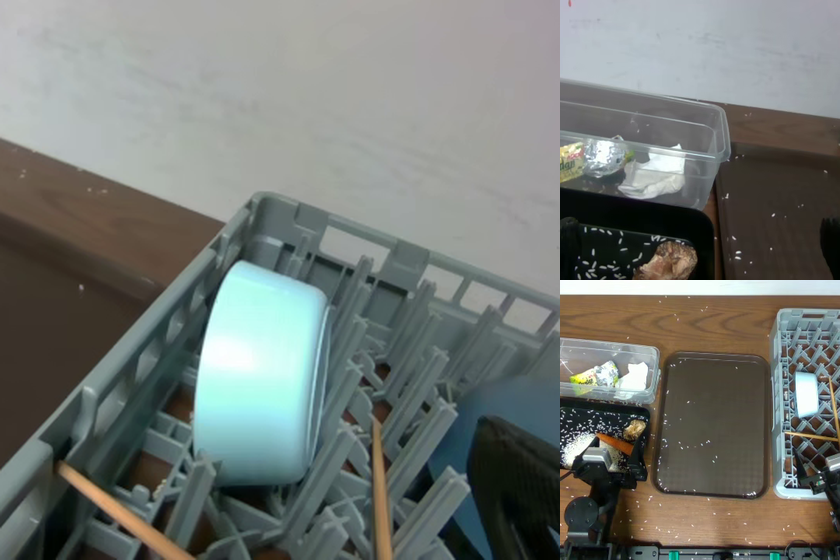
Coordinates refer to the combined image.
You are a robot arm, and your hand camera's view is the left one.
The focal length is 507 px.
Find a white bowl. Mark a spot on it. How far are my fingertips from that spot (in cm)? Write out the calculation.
Where the fingertips would meet: at (210, 462), depth ≈ 9.5 cm
White bowl: at (262, 373), depth ≈ 21.8 cm
Forward = object depth - fingertip depth = 21.8 - 9.5 = 12.3 cm
Right of the fingertips ≈ 2.2 cm
Down from the fingertips ≈ 0.7 cm
Total distance = sqrt(forward^2 + right^2 + down^2) = sqrt(12.3^2 + 2.2^2 + 0.7^2) = 12.5 cm
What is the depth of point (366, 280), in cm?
47.3
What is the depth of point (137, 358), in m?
0.241
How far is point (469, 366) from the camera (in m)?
0.445
